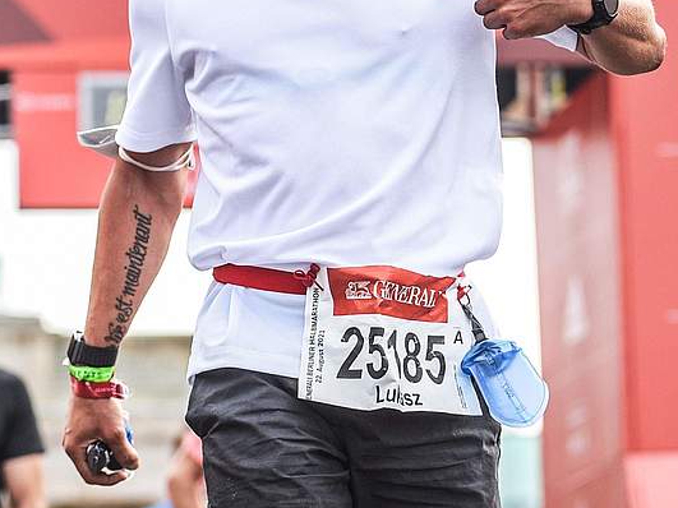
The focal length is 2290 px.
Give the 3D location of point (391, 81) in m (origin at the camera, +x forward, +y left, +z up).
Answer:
(3.78, -0.09, 0.29)

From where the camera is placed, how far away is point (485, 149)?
12.8ft

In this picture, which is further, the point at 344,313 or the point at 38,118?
the point at 38,118

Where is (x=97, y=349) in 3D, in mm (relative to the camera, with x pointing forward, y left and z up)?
(4072, 428, -168)

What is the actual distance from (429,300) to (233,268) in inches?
13.0

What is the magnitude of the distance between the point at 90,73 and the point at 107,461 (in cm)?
989

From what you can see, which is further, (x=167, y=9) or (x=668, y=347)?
(x=668, y=347)

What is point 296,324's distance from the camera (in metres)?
3.71

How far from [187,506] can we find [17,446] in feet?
3.21

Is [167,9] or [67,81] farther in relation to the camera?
[67,81]

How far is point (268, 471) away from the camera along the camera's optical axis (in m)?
3.58

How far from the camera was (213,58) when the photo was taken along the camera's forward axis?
3826mm

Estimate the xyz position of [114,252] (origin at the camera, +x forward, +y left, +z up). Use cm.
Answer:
(410, 40, 0)

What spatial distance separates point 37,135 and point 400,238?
10.2 meters

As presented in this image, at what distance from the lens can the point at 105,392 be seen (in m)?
4.08

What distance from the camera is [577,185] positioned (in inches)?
591

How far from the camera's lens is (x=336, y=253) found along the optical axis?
3.71m

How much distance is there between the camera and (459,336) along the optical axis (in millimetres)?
3770

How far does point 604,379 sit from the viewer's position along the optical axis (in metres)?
14.5

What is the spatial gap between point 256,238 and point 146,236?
0.41 metres

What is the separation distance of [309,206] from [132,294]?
20.1 inches
